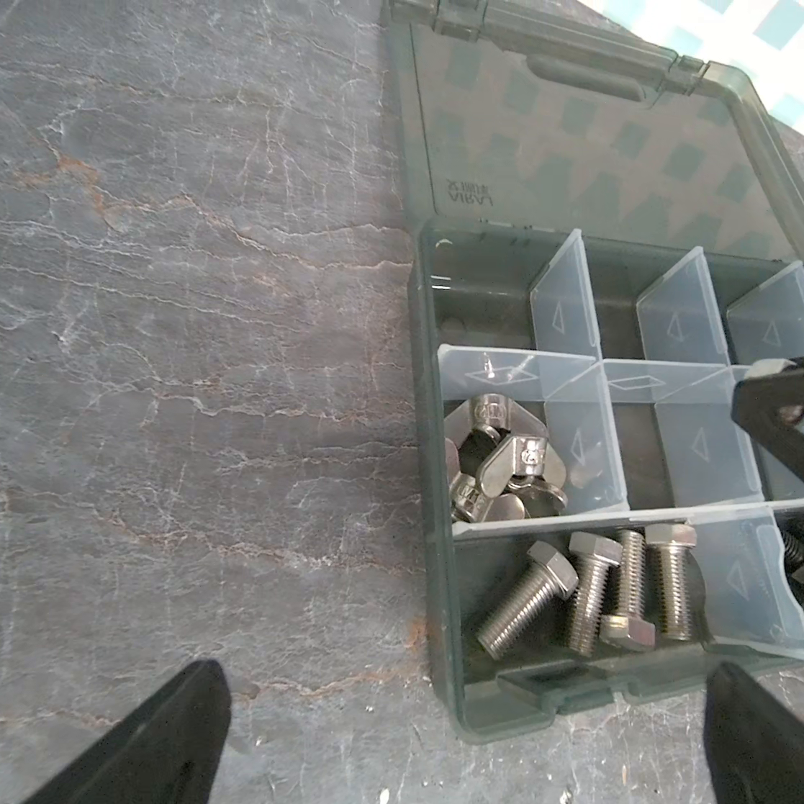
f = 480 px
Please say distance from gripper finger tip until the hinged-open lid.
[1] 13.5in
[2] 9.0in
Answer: [1] 13.5in
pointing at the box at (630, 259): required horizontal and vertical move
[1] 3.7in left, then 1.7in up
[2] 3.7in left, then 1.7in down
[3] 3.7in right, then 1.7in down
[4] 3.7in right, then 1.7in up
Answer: [4] 3.7in right, then 1.7in up
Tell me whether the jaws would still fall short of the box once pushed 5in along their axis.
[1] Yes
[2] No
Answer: [1] Yes
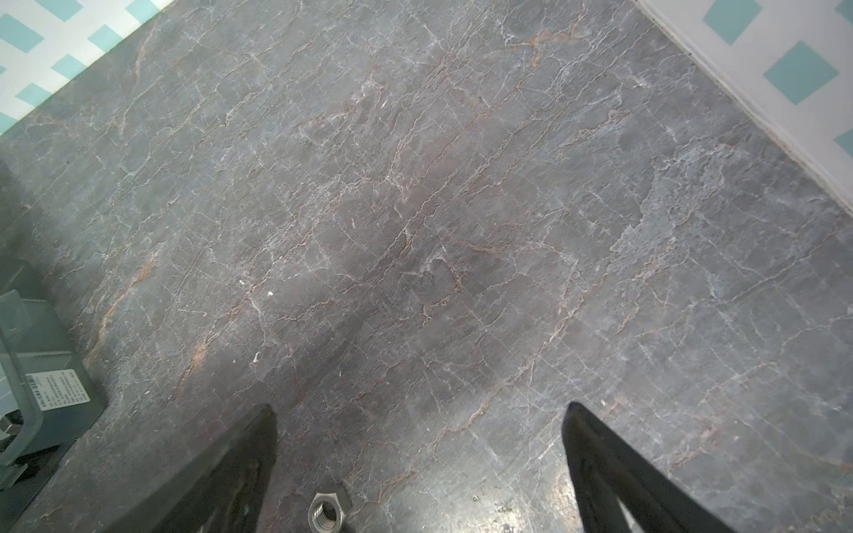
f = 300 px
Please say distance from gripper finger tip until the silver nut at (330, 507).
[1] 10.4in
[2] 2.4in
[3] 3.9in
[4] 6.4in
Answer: [4] 6.4in
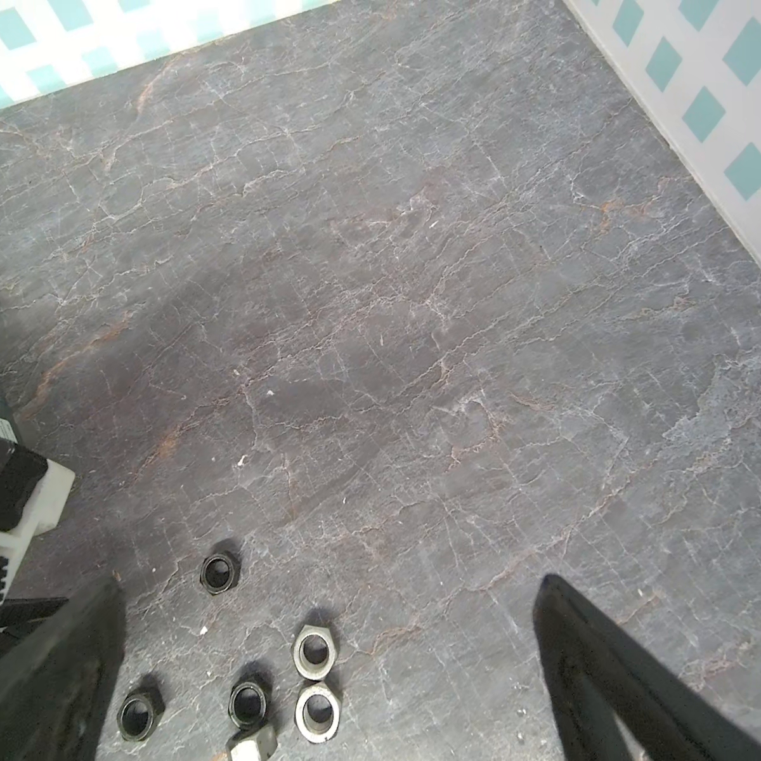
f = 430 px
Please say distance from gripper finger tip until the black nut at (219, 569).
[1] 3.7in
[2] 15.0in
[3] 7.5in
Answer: [3] 7.5in
